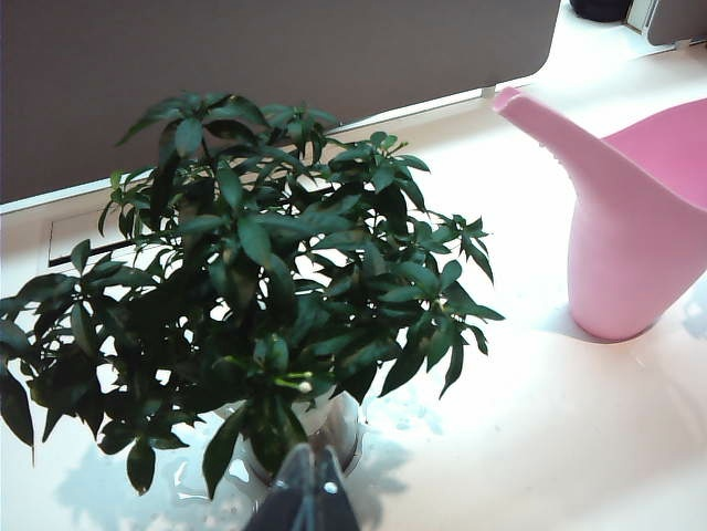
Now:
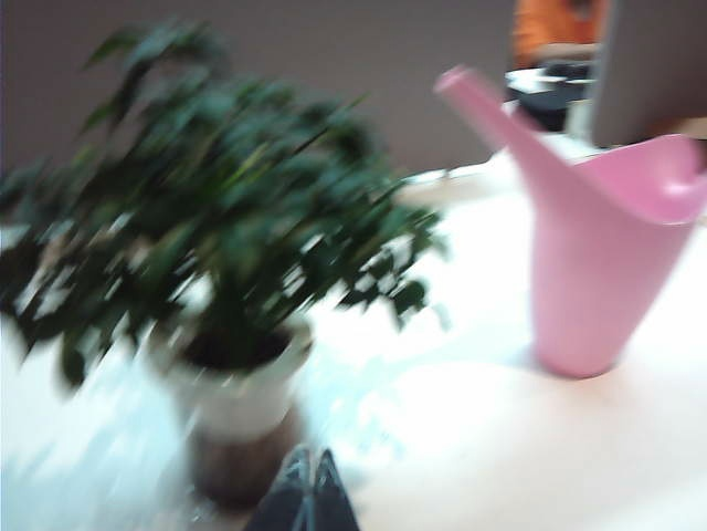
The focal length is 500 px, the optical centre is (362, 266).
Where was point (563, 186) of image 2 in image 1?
[614, 182]
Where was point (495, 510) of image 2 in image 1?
[527, 484]
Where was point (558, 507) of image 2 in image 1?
[586, 481]
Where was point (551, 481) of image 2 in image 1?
[581, 455]
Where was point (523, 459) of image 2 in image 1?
[555, 432]
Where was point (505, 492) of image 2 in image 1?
[537, 467]
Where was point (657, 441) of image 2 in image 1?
[689, 412]
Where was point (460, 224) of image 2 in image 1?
[497, 157]
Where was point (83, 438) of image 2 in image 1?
hidden
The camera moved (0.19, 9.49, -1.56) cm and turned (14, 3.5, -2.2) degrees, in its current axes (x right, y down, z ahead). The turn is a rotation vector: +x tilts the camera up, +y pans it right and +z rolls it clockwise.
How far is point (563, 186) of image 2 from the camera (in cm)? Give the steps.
In image 1: (614, 182)
Lens distortion: small
With the camera's turn undone = (614, 182) rotated by (-14, -3.5, 2.2) degrees = (575, 314)
Parallax in y = 314 − 186 = 128 px
Pixels from centre = 314 − 266 = 48 px
Depth = (focal length × move down − pixels from centre × move ahead) / parallax = (500 × 9.49 − 48 × (-1.56)) / 128 = (4745 − (-74.88)) / 128 = 4819.88 / 128 = 37.7 cm
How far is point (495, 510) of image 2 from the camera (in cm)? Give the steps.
In image 1: (527, 484)
Lens distortion: small
With the camera's turn undone = (527, 484) rotated by (-14, -3.5, 2.2) degrees = (504, 651)
Parallax in y = 651 − 510 = 141 px
Pixels from centre = 651 − 266 = 385 px
Depth = (focal length × move down − pixels from centre × move ahead) / parallax = (500 × 9.49 − 385 × (-1.56)) / 141 = (4745 − (-600.6)) / 141 = 5345.6 / 141 = 37.9 cm
